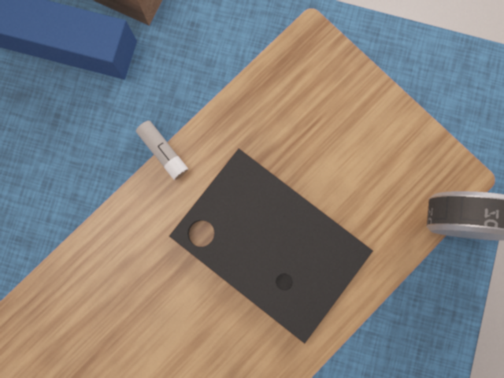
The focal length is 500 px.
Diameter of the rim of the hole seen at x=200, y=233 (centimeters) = 3
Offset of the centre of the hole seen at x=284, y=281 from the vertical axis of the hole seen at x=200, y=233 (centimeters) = 10
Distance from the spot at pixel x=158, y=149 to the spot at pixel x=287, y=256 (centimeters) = 17
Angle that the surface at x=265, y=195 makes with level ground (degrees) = 0
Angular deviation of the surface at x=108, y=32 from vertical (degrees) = 90
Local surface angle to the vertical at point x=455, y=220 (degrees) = 44
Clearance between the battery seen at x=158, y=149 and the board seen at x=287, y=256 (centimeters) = 3
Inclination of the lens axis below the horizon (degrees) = 82
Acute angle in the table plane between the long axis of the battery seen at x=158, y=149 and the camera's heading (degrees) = 38
